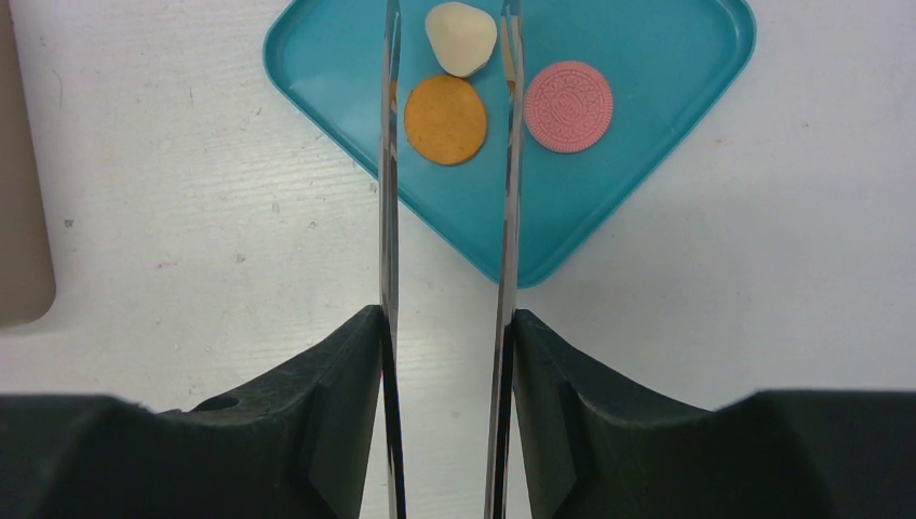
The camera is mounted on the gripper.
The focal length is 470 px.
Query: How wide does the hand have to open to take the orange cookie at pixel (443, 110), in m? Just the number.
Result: 0.041
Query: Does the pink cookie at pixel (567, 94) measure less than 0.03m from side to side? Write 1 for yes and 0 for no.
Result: 0
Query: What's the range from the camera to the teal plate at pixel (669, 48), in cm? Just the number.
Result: 23.7
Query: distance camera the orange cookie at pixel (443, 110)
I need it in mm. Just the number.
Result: 232
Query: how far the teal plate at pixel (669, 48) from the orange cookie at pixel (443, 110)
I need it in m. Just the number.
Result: 0.120
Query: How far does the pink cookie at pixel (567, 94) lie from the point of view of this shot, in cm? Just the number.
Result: 23.4
